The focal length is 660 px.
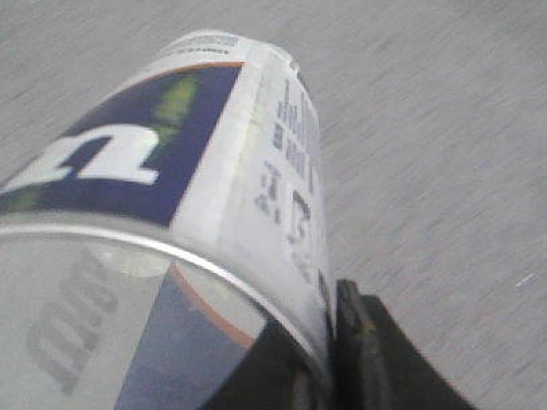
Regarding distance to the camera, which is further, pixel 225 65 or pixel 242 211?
pixel 225 65

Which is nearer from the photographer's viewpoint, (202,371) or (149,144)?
(149,144)

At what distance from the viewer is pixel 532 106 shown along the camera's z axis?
44.4 centimetres

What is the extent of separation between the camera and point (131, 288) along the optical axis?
6.36 inches

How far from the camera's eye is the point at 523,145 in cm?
42.8

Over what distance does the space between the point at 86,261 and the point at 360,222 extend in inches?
9.71

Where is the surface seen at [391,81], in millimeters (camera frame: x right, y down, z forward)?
(80, -83, 438)

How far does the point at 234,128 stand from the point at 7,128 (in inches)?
11.45

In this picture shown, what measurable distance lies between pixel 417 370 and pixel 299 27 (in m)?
0.386

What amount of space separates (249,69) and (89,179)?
72mm

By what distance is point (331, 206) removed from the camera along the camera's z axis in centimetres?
38.9

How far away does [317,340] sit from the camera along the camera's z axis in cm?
10.7

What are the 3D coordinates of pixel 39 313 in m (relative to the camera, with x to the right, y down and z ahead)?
(-0.050, 0.023, 0.148)

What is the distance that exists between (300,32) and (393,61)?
66 mm

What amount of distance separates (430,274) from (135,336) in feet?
0.824

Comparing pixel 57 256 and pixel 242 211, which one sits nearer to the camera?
pixel 242 211

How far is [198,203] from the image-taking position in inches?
4.14

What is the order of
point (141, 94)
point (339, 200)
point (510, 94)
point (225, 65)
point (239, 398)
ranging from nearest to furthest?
point (239, 398) < point (141, 94) < point (225, 65) < point (339, 200) < point (510, 94)

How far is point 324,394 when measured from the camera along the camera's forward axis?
0.342 ft

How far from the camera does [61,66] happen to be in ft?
1.344

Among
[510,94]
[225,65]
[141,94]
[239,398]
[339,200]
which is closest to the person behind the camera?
[239,398]

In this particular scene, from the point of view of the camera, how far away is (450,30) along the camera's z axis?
0.468 metres

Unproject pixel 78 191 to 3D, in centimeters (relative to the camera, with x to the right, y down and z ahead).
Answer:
(-2.9, -0.2, 10.2)
